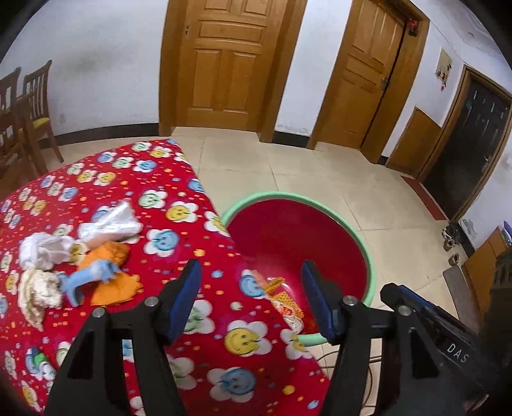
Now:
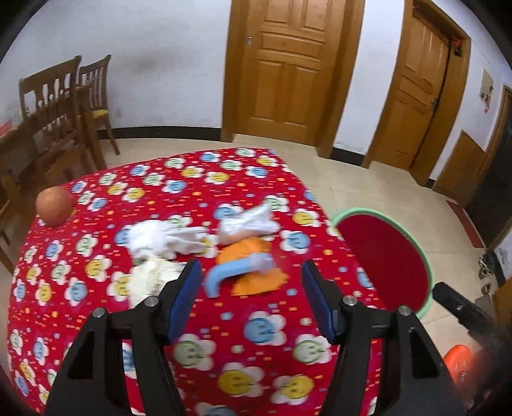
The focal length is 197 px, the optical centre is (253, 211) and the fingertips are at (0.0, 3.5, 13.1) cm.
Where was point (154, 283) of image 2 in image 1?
[29, 293]
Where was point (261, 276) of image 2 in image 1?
[111, 286]
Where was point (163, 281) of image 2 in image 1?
[35, 291]
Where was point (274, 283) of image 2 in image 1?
[127, 292]
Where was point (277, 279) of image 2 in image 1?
[130, 288]
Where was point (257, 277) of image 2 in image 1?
[107, 287]
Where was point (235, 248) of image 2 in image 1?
[91, 255]
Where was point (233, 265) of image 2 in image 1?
[79, 274]
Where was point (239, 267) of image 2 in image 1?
[83, 276]
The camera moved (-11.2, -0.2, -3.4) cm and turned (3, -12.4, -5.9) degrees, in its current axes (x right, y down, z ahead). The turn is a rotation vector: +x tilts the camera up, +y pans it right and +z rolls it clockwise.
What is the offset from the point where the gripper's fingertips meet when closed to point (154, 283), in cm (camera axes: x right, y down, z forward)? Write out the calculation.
Same point in image 1: (29, 293)
Lens distortion: too large to triangulate
Estimated depth ~ 14.8 cm
Right of the camera ~ -8.7 cm
Down from the camera ~ 6.3 cm
Offset = (right, down, depth) - fingertips = (-8.7, 6.3, 14.8) - (0.0, 3.5, 13.1) = (-8.7, 2.8, 1.7) cm
Between the fingers? no
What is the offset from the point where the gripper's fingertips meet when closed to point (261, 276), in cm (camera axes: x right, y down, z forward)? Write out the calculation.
Same point in image 1: (111, 286)
Lens distortion: too large to triangulate
Estimated depth ~ 19.1 cm
Right of the camera ~ 0.8 cm
Down from the camera ~ 6.6 cm
Offset = (right, down, depth) - fingertips = (0.8, 6.6, 19.1) - (0.0, 3.5, 13.1) = (0.8, 3.1, 6.0) cm
Between the fingers? no
